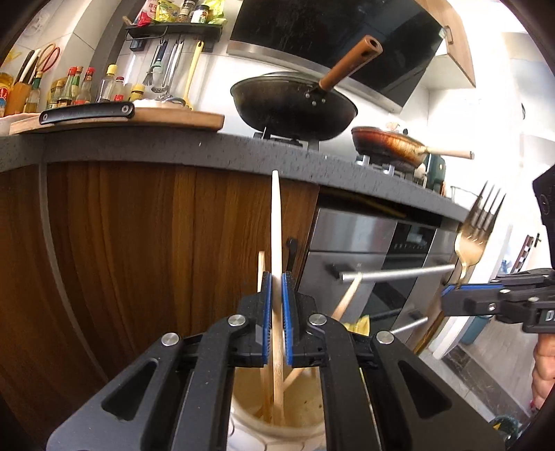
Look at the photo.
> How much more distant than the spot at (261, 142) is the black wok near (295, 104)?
16.5 centimetres
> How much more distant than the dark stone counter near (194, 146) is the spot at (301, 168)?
4.6 centimetres
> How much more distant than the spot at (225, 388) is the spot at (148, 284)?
24.7 centimetres
